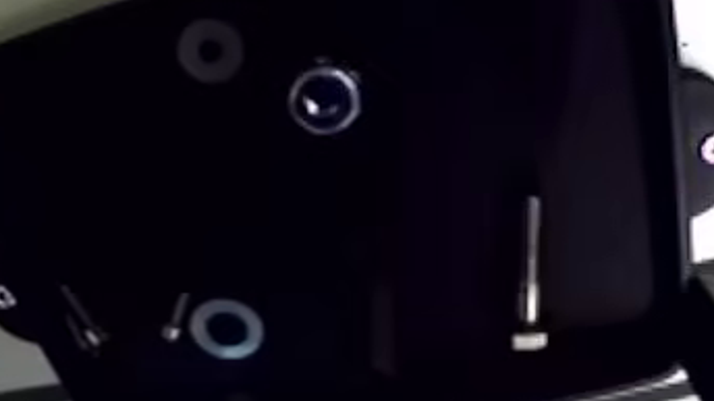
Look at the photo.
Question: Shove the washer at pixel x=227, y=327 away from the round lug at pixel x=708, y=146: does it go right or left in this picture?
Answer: Left

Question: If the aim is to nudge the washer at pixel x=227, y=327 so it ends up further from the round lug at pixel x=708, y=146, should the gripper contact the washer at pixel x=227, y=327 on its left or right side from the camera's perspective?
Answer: Right

